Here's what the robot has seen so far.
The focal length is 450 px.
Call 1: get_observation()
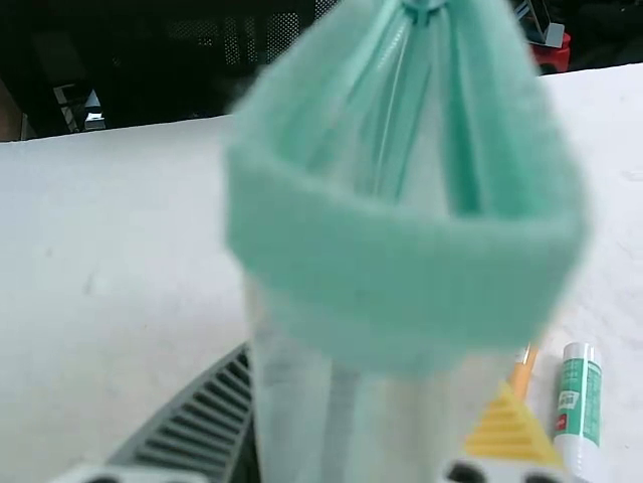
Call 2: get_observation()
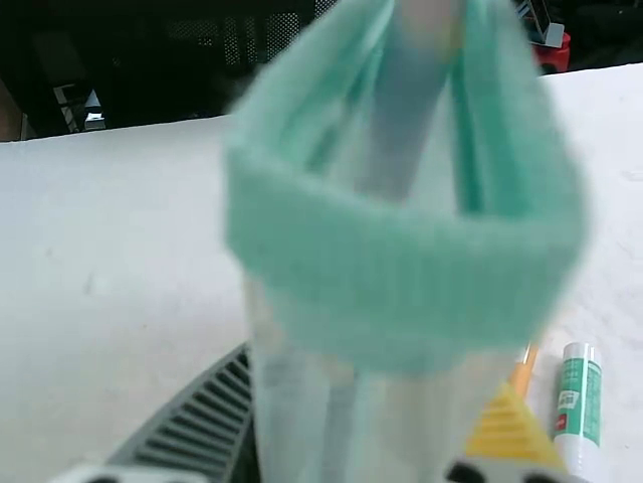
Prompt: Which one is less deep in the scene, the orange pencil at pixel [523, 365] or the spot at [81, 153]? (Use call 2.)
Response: The orange pencil at pixel [523, 365]

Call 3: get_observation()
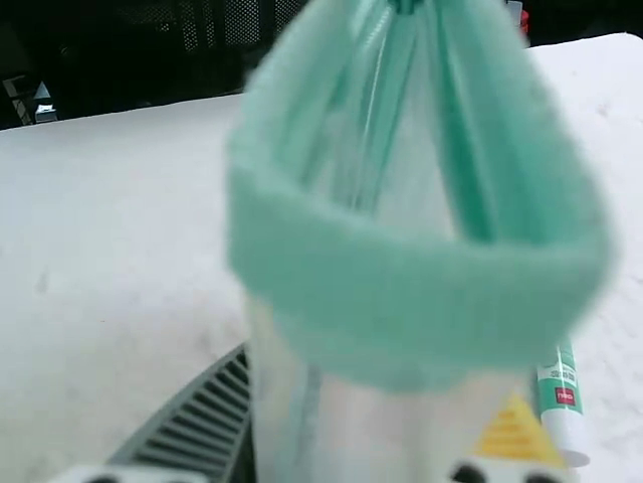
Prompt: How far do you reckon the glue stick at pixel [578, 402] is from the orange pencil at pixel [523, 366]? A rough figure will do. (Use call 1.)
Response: 0.03m

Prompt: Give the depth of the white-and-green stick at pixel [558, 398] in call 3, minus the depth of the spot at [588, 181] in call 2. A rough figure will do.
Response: -0.16m

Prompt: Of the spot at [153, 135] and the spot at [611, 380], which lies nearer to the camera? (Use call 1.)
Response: The spot at [611, 380]

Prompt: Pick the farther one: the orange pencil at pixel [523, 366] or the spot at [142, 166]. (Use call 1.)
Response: The spot at [142, 166]

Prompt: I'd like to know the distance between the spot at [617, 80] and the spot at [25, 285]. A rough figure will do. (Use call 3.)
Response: 0.61m

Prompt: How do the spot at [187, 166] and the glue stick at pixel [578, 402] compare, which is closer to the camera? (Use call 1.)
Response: The glue stick at pixel [578, 402]

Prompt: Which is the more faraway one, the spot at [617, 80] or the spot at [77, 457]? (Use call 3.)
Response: The spot at [617, 80]

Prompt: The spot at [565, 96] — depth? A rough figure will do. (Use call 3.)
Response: 0.48m

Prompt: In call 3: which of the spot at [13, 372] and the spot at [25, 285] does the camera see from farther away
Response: The spot at [25, 285]

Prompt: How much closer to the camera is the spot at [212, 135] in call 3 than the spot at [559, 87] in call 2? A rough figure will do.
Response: 0.12m

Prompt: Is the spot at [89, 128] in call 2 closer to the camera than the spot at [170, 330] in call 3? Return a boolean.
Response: False

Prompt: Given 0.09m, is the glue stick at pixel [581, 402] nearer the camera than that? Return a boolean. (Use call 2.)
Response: False

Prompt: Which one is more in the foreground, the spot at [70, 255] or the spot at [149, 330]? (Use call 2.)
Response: The spot at [149, 330]

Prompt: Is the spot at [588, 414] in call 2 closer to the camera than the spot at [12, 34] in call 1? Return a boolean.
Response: True

